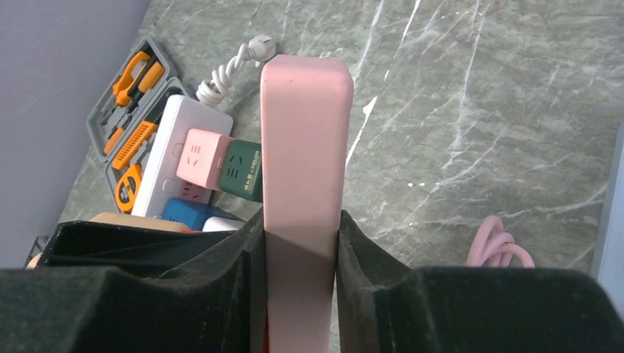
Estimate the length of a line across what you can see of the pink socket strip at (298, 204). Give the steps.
Actual size ≈ 2.6 cm
Edges: (263, 204), (341, 204)
Apparent size = 341 - 263 = 78 px
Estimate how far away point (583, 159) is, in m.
0.24
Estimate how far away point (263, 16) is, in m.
0.43
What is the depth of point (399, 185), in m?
0.30
